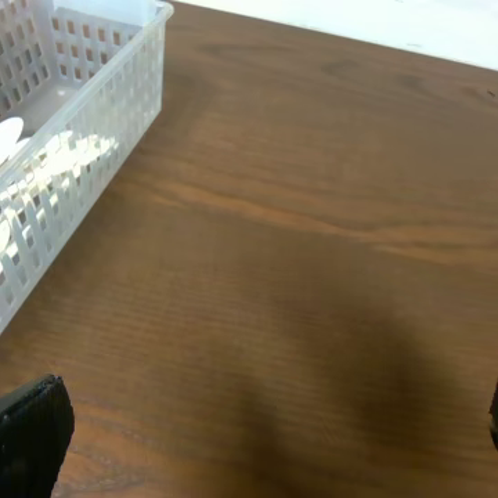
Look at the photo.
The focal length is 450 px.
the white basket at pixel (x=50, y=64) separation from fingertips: 16.0 in
